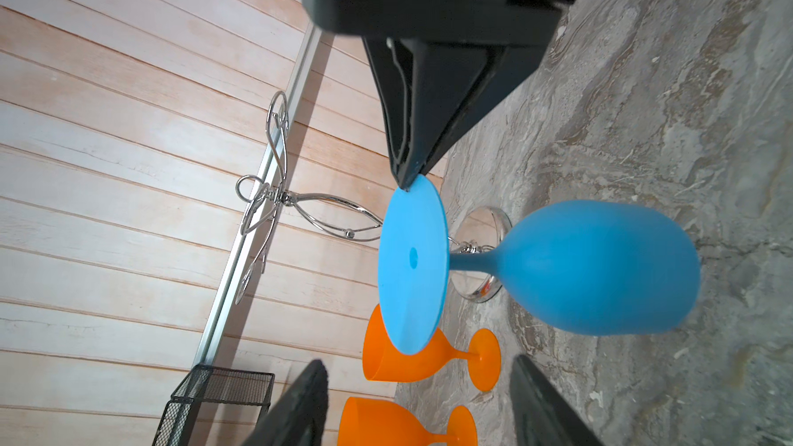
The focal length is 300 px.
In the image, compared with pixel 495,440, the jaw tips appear higher.
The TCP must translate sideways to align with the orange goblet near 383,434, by 3.7 cm to the left.
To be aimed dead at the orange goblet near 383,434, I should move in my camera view down.
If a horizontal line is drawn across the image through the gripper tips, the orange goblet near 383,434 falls below it.
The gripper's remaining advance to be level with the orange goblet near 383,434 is 13.7 cm.
